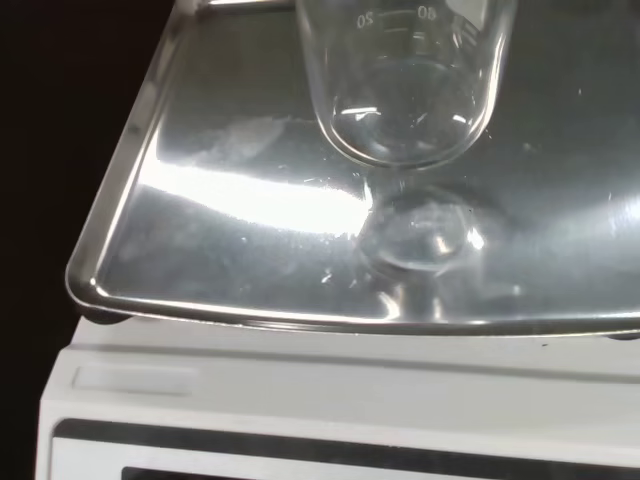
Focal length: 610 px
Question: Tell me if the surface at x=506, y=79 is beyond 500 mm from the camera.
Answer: No

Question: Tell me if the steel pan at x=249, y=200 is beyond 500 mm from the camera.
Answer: No

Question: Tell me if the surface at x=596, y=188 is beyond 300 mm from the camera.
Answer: No

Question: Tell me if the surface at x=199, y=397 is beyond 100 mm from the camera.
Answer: Yes

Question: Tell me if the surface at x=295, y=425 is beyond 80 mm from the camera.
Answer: Yes

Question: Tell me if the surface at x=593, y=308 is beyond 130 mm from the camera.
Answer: Yes

